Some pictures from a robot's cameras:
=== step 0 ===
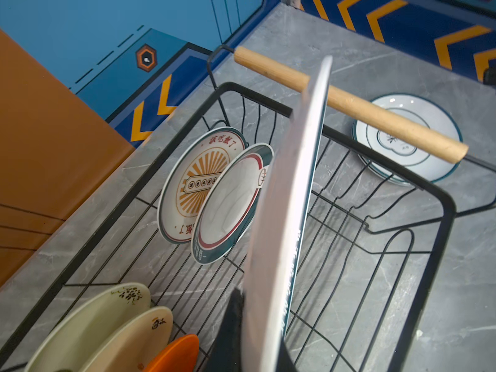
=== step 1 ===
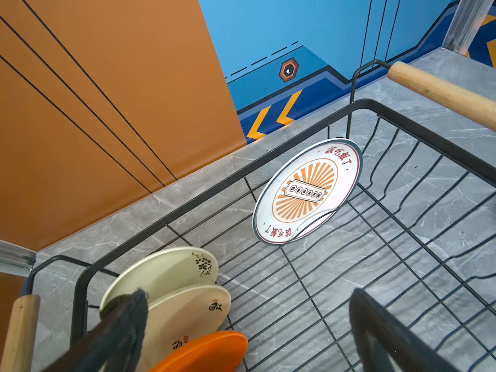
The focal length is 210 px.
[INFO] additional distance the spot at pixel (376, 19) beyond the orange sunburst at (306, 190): 13.8 cm
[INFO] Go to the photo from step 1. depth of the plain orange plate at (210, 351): 22.2 cm
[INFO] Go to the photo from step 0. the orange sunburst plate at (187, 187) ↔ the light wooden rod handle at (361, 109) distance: 22.3 cm
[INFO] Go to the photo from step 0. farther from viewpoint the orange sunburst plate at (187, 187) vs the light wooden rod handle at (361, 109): the orange sunburst plate
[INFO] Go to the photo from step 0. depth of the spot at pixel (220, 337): 6.7 cm
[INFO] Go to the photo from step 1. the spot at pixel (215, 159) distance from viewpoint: 53.9 cm
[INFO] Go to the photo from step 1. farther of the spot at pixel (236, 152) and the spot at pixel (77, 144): the spot at pixel (236, 152)
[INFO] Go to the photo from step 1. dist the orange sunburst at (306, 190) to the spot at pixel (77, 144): 42.2 cm
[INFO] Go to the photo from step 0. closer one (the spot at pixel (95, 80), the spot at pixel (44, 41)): the spot at pixel (44, 41)
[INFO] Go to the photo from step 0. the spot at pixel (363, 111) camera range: 20.5 cm
